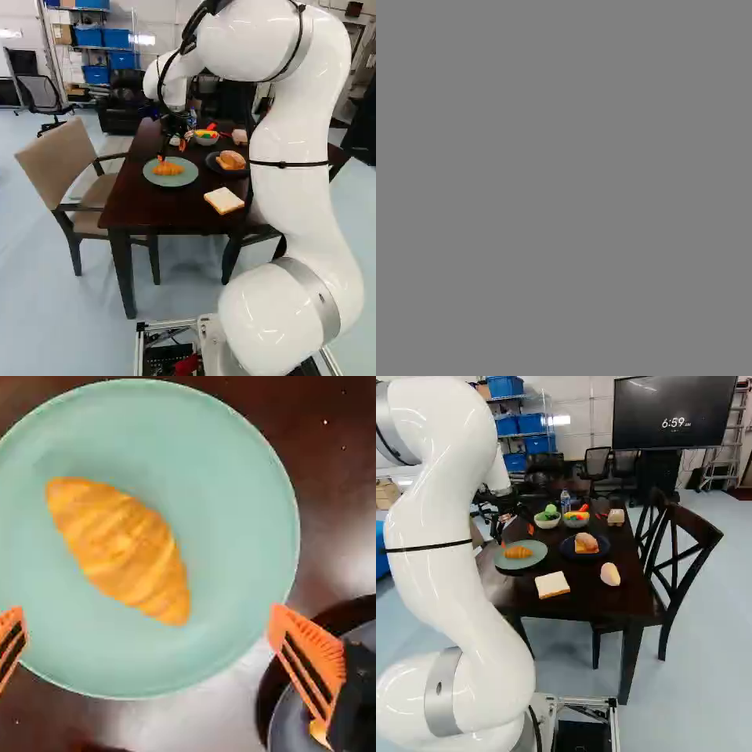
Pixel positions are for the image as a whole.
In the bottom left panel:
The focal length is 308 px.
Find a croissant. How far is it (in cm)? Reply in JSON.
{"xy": [120, 549], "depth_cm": 20.4}
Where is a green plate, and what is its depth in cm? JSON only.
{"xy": [224, 487], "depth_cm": 23.6}
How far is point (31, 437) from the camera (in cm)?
20.6
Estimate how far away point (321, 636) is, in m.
0.140
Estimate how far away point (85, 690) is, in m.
0.272
